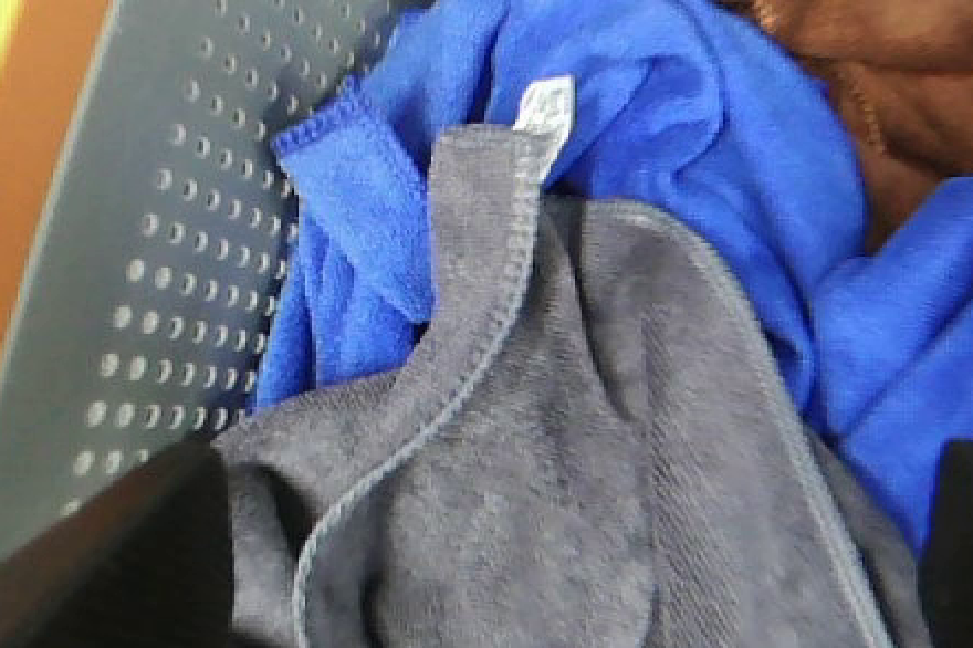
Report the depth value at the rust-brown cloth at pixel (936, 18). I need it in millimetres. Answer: 312 mm
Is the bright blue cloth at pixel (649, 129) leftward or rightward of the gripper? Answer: Right
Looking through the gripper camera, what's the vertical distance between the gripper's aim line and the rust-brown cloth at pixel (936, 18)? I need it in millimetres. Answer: 19 mm up
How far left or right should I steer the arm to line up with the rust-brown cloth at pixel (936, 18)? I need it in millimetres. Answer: 105 mm to the right
